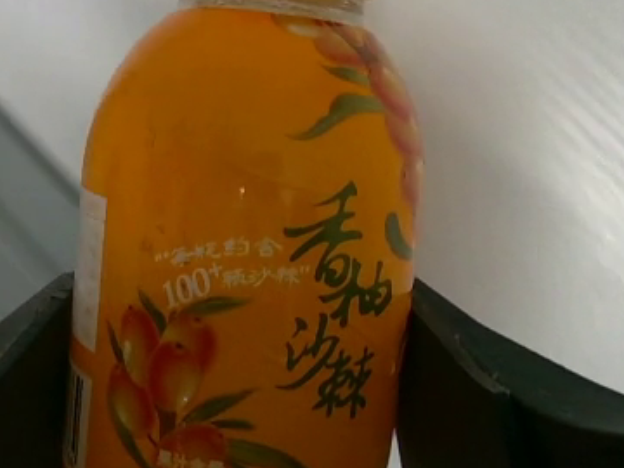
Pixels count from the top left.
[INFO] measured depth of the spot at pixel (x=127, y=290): 4.0 in.
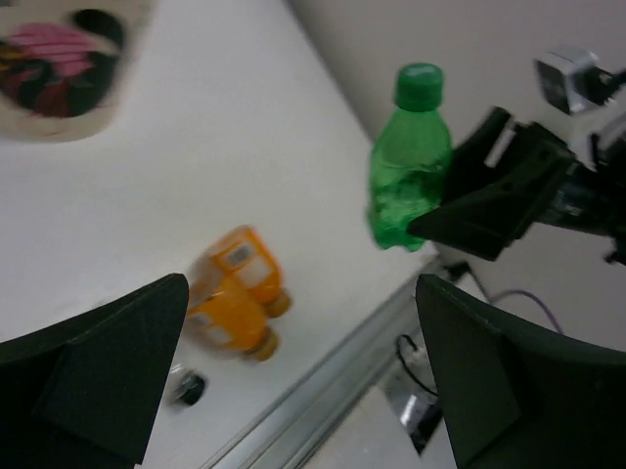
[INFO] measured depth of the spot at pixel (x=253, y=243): 17.7 in.
